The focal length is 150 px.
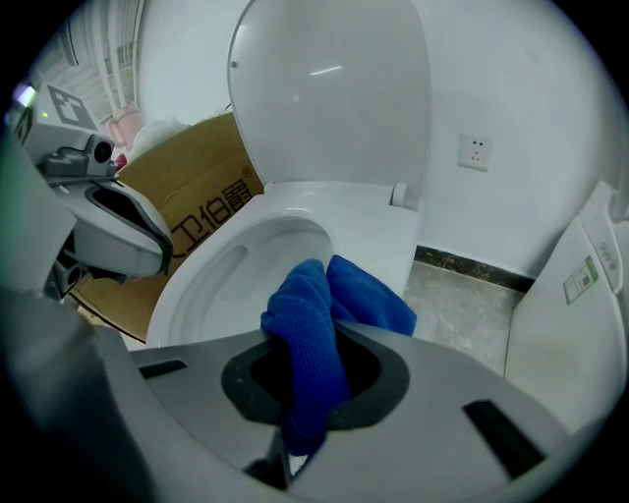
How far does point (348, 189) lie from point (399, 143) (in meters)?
0.102

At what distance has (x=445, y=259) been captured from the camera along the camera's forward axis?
476 millimetres

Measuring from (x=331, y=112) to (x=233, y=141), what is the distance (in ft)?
1.124

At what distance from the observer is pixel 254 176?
1.441ft

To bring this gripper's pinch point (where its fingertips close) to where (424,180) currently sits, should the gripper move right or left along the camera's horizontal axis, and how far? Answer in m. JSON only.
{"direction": "right", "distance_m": 0.149}

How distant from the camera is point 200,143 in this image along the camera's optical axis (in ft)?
0.924

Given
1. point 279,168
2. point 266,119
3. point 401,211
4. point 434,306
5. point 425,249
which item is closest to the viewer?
point 401,211

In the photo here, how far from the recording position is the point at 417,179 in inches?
6.57

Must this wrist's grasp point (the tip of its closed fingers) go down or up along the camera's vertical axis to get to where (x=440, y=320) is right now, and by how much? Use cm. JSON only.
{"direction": "down", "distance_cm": 20.8}

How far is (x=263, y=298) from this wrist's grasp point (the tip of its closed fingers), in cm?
28.0

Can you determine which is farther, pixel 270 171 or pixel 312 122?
pixel 270 171

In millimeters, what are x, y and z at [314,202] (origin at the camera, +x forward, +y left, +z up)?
(247, 5, 76)

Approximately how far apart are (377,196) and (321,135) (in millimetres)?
133

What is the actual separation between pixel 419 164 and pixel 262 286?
392mm

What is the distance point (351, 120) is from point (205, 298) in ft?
1.375

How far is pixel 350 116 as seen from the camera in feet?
0.526

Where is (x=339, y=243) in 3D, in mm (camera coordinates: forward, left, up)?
(184, -29, 5)

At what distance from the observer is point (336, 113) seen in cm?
16.6

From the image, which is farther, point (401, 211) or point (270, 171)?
point (270, 171)

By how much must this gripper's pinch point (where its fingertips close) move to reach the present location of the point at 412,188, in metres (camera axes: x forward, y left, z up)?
(0.072, -0.140, 0.136)

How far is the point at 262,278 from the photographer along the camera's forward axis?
36.0 centimetres

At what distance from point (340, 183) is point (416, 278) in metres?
0.511

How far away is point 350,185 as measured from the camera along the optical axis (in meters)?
0.234

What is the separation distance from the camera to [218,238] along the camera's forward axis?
0.918ft

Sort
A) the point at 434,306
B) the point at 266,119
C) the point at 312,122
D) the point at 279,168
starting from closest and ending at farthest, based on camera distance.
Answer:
1. the point at 312,122
2. the point at 266,119
3. the point at 279,168
4. the point at 434,306

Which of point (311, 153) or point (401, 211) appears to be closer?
point (401, 211)

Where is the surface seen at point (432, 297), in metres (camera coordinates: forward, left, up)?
(0.462, -0.439, -0.189)
